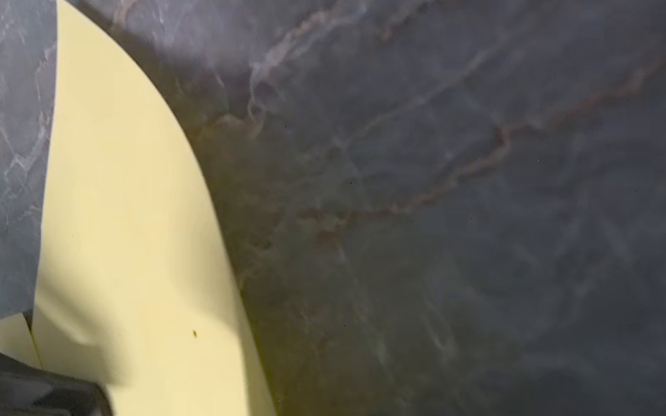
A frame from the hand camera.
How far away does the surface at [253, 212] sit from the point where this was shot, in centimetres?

Close to 10.6 centimetres.

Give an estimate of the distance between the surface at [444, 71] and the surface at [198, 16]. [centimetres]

About 5.6 centimetres.

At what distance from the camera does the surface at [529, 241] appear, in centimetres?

Looks like 8.0 centimetres.

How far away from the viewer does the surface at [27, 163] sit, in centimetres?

16.1 centimetres, roughly.

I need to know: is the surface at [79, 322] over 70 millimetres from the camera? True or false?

true

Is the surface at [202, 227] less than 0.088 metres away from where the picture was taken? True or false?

false

